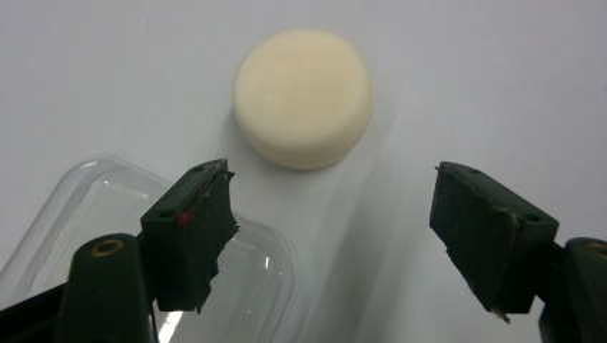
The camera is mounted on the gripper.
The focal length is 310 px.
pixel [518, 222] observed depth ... 6.7 centimeters
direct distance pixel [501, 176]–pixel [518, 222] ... 10.0 centimeters
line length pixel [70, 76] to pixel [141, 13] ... 6.4 centimeters
